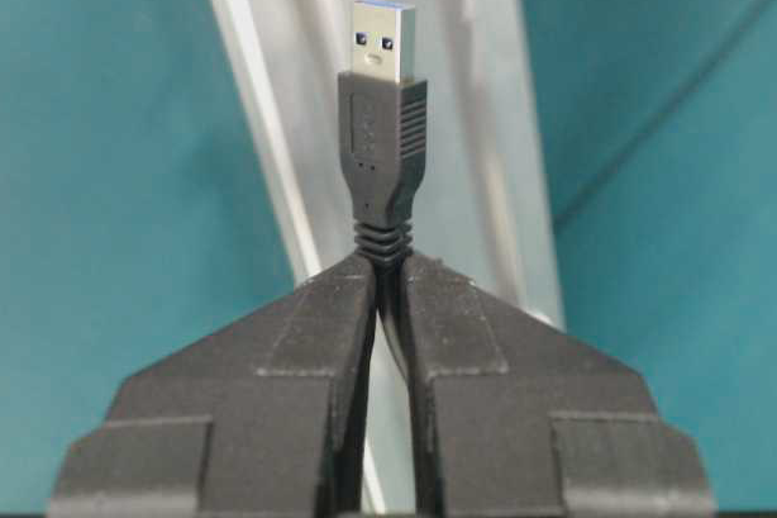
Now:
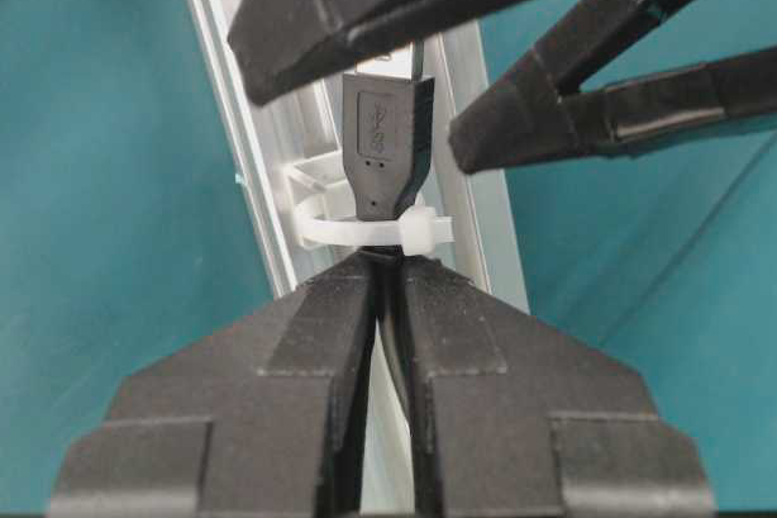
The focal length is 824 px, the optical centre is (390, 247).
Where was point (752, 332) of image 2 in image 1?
out of view
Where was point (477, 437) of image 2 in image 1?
on the gripper
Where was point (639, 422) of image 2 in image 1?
on the gripper
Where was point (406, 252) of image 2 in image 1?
moved
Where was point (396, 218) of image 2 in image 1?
moved
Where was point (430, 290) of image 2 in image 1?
on the gripper
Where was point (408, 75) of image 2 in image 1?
moved
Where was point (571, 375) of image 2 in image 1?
on the gripper
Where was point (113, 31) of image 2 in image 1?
out of view
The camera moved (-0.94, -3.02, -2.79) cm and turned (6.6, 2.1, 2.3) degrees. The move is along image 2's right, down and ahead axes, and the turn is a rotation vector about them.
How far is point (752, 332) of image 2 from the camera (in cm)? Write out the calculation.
Same point in image 1: out of view, so can't triangulate
Depth ~ 29.5 cm
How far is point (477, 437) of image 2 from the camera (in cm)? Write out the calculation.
Same point in image 1: it moves with the camera, so can't triangulate
Depth ~ 8.2 cm
